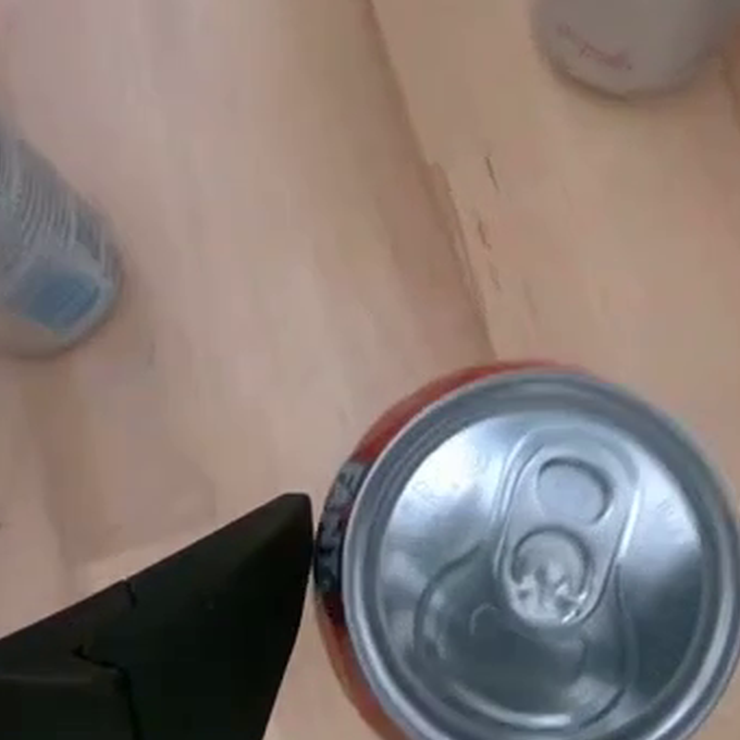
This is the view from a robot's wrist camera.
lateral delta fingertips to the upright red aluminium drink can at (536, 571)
Left: 0.002 metres.
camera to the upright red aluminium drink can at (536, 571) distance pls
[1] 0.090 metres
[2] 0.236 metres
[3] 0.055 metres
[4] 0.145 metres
1
